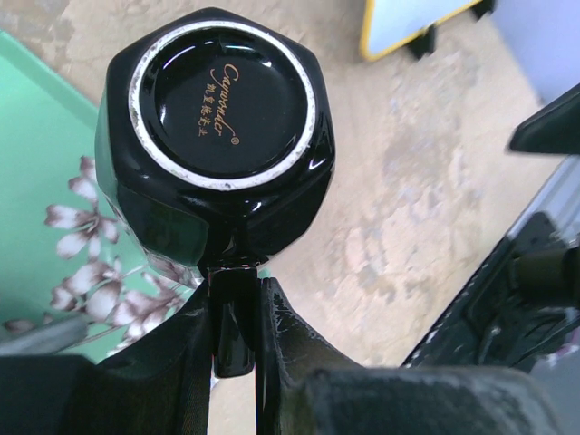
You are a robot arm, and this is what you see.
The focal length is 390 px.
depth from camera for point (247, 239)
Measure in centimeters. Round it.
10 cm
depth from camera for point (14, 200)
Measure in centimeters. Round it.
25 cm
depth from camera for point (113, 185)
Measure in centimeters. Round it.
9 cm
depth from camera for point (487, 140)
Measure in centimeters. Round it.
51 cm
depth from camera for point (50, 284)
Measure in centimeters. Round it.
25 cm
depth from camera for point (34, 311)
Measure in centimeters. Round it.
25 cm
